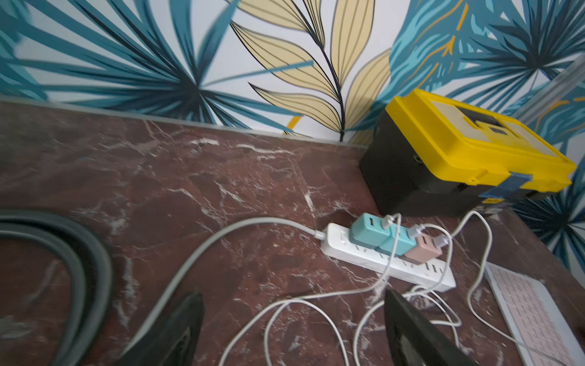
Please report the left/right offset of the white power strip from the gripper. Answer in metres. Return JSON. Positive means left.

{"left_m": -0.206}

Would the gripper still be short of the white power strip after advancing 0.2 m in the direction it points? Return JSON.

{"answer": false}

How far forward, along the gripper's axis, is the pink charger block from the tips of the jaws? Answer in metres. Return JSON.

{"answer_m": 0.158}

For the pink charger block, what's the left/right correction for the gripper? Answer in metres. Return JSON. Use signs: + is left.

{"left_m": -0.192}

